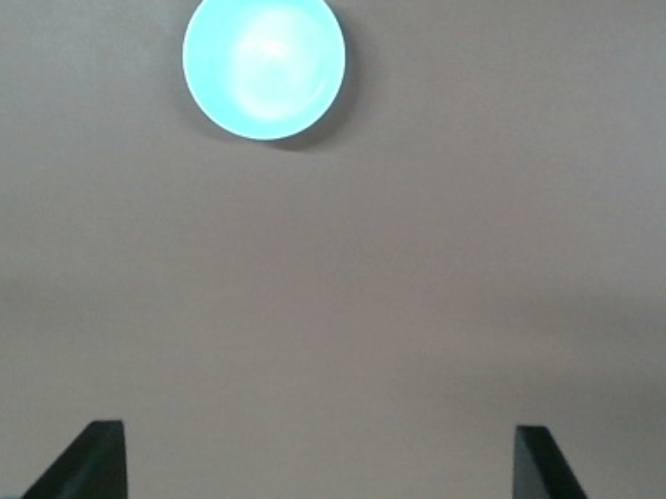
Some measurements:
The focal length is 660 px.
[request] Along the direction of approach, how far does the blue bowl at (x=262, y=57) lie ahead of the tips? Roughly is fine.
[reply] About 37 centimetres
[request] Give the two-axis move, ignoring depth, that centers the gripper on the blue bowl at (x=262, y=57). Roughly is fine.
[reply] Left: 7 centimetres / up: 13 centimetres
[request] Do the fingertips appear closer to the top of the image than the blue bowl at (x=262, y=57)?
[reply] No
